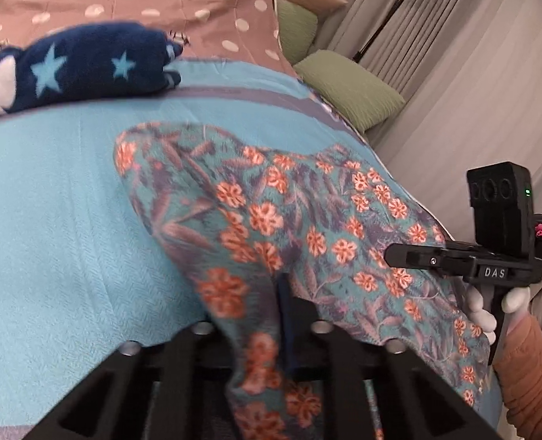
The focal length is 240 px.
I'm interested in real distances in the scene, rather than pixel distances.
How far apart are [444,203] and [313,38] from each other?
47.45 inches

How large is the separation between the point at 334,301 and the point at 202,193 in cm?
9.0

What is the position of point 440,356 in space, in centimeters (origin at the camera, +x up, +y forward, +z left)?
(-9.9, 12.4, -12.4)

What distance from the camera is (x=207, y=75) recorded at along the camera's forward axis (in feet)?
1.750

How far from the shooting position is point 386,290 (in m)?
0.145

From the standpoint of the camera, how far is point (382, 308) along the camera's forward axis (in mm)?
134

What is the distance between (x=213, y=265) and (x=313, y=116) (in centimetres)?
42.1

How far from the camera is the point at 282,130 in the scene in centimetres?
27.9

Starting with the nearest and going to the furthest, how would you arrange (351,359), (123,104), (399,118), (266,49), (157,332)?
(351,359) < (157,332) < (123,104) < (266,49) < (399,118)

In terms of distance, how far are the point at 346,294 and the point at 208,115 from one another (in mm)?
211

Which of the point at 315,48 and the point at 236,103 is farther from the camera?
the point at 315,48

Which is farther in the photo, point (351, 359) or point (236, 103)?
point (236, 103)

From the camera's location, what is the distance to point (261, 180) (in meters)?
0.148

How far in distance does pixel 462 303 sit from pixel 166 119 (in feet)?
1.070

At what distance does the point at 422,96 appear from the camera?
894mm

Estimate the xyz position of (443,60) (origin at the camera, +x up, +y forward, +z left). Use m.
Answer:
(0.749, 0.740, -0.823)

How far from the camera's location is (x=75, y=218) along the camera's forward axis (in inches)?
4.03

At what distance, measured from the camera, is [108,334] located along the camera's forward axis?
0.080 m

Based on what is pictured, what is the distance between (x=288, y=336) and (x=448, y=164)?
1192mm

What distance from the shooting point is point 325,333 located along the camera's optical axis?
0.075m

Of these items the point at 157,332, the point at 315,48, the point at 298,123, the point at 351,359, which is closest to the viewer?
the point at 351,359

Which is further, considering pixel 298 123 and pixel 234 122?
pixel 298 123

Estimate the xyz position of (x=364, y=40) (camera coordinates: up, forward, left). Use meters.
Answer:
(0.993, 1.011, -0.528)
